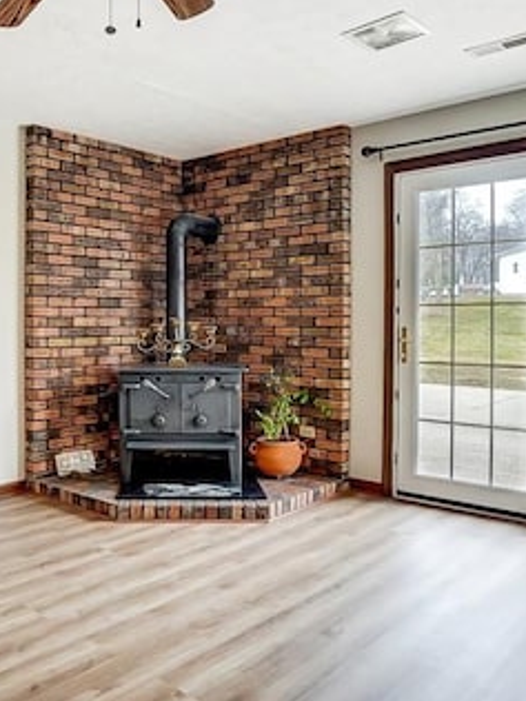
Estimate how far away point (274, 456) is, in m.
4.359
